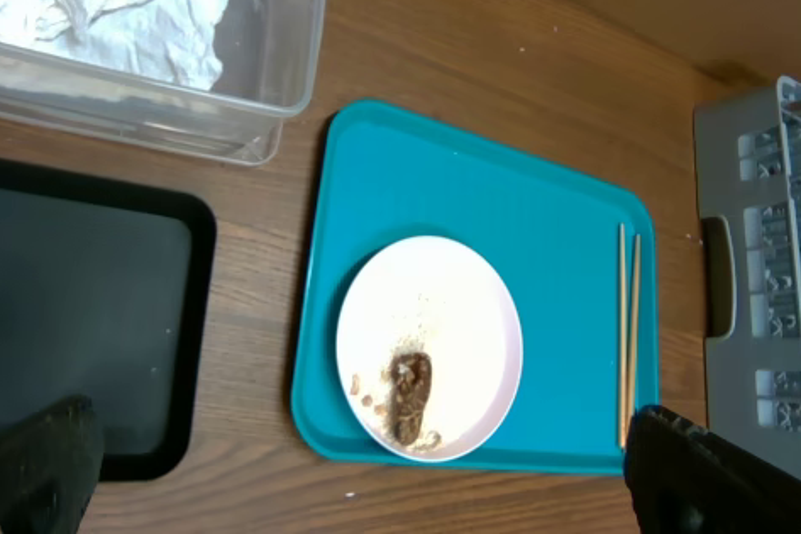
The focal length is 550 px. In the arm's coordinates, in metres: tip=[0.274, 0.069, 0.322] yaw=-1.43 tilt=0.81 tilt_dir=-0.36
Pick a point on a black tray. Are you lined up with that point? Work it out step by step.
Black tray: at (16, 273)
Spot straight below the gripper: (152, 374)
Error right in the image: about -0.090 m
Error up in the image: about 0.064 m
Image right, in the arm's axes = (cos(yaw), sin(yaw)) = (cos(-1.43), sin(-1.43)) = (0.140, -0.990)
Image up, in the arm's axes = (-sin(yaw), cos(yaw)) = (0.990, 0.140)
Move = error right * image right + error up * image up = -0.090 * (0.140, -0.990) + 0.064 * (0.990, 0.140) = (0.051, 0.098) m
New position = tip + move = (0.274, 0.069) + (0.051, 0.098) = (0.325, 0.167) m
Length of the move = sqrt(0.051^2 + 0.098^2) = 0.110 m
Lined up (within 0.02 m)? 0.110 >= 0.02, so no
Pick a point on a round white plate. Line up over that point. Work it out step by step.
Round white plate: at (425, 295)
Spot straight below the gripper: (152, 374)
Error right in the image: about 0.219 m
Error up in the image: about 0.067 m
Image right, in the arm's axes = (cos(yaw), sin(yaw)) = (cos(-1.43), sin(-1.43)) = (0.140, -0.990)
Image up, in the arm's axes = (-sin(yaw), cos(yaw)) = (0.990, 0.140)
Move = error right * image right + error up * image up = 0.219 * (0.140, -0.990) + 0.067 * (0.990, 0.140) = (0.097, -0.207) m
New position = tip + move = (0.274, 0.069) + (0.097, -0.207) = (0.371, -0.138) m
Length of the move = sqrt(0.097^2 + (-0.207)^2) = 0.229 m
Lined up already (within 0.02 m)? 0.229 >= 0.02, so no
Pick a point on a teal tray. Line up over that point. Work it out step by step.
Teal tray: at (419, 178)
Spot straight below the gripper: (152, 374)
Error right in the image: about 0.218 m
Error up in the image: about 0.176 m
Image right, in the arm's axes = (cos(yaw), sin(yaw)) = (cos(-1.43), sin(-1.43)) = (0.140, -0.990)
Image up, in the arm's axes = (-sin(yaw), cos(yaw)) = (0.990, 0.140)
Move = error right * image right + error up * image up = 0.218 * (0.140, -0.990) + 0.176 * (0.990, 0.140) = (0.205, -0.191) m
New position = tip + move = (0.274, 0.069) + (0.205, -0.191) = (0.479, -0.122) m
Length of the move = sqrt(0.205^2 + (-0.191)^2) = 0.280 m
Lined up already (within 0.02 m)? 0.280 >= 0.02, so no
